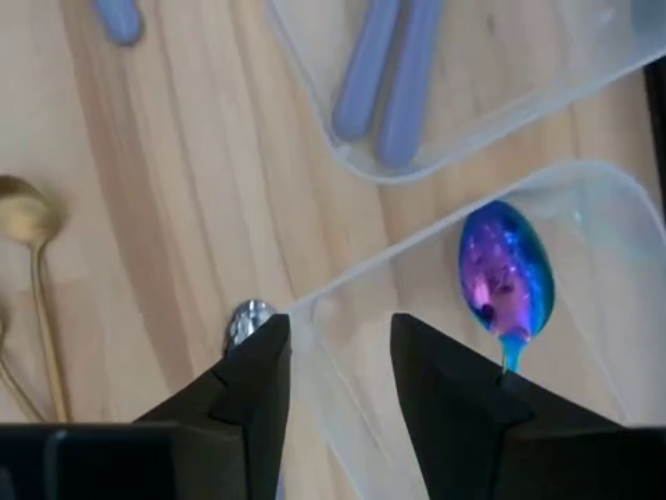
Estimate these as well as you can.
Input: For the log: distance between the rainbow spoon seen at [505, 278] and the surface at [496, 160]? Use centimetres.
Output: The surface at [496, 160] lies at a distance from the rainbow spoon seen at [505, 278] of about 5.9 centimetres.
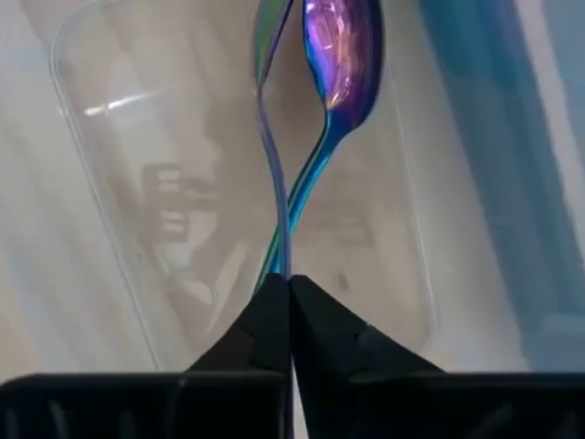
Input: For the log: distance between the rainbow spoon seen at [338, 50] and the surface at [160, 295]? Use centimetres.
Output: The surface at [160, 295] lies at a distance from the rainbow spoon seen at [338, 50] of about 11.6 centimetres.
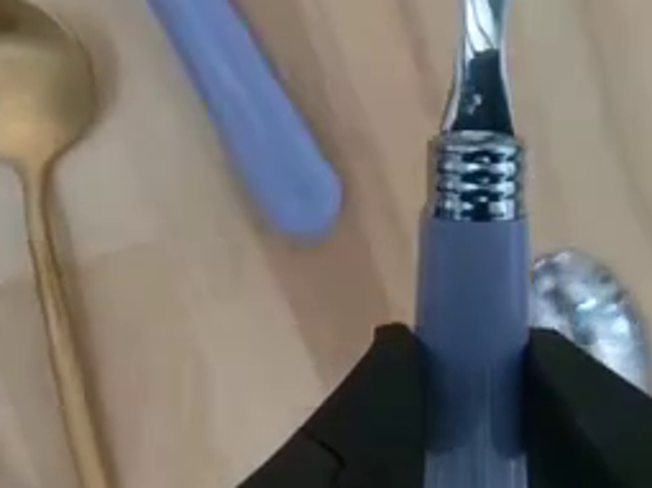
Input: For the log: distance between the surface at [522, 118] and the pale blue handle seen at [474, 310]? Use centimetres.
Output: The pale blue handle seen at [474, 310] lies at a distance from the surface at [522, 118] of about 10.0 centimetres.
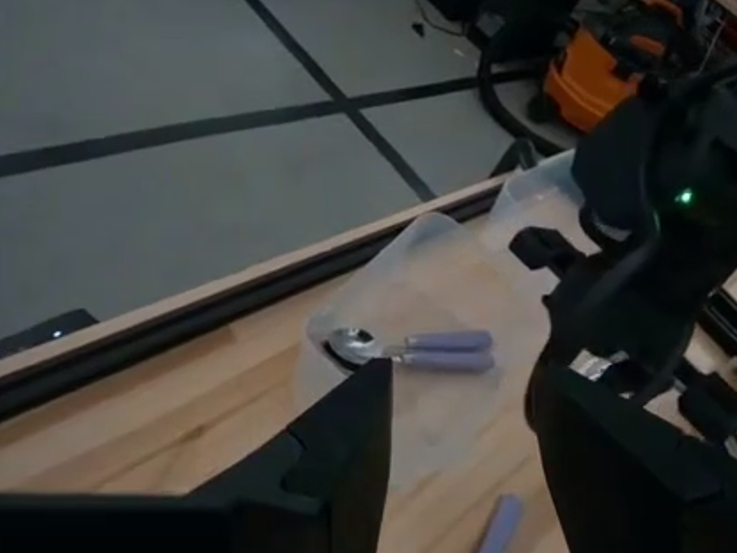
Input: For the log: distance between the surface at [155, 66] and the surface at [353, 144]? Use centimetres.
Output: The surface at [353, 144] lies at a distance from the surface at [155, 66] of about 68.8 centimetres.
